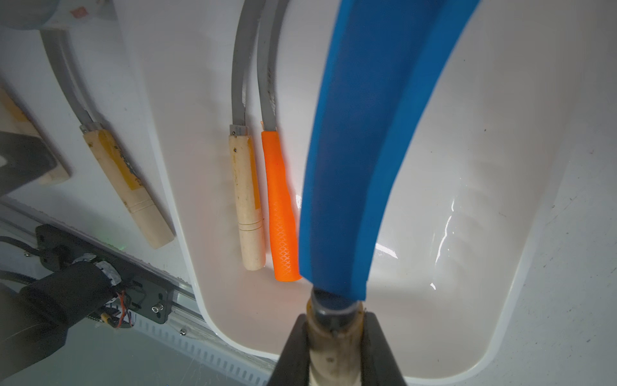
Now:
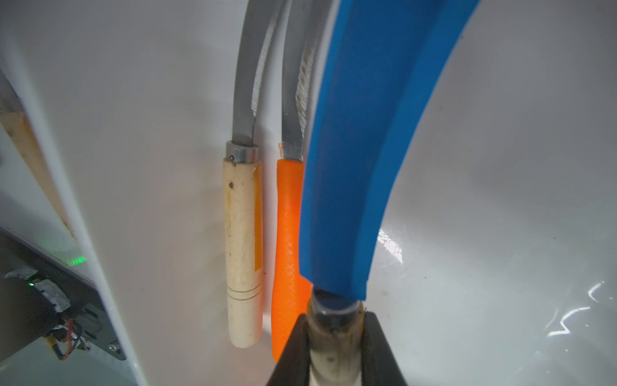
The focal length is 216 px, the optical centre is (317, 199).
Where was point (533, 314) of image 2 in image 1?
[430, 204]
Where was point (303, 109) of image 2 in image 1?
[272, 98]
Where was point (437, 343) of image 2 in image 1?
[381, 241]
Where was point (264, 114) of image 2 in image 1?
[250, 106]
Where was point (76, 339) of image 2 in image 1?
[126, 309]
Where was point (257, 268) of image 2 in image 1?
[257, 208]
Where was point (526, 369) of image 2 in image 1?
[439, 246]
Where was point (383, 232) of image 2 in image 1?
hidden
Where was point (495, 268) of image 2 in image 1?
[400, 177]
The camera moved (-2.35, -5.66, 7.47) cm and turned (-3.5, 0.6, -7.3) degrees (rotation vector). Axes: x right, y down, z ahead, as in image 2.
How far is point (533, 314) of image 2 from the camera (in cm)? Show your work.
Match in image 1: (430, 204)
Lens distortion: small, but non-square pixels can throw off triangulation
Depth ≈ 12.4 cm
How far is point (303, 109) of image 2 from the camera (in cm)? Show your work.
Match in image 1: (272, 98)
Lens distortion: small, but non-square pixels can throw off triangulation
Depth ≈ 11.1 cm
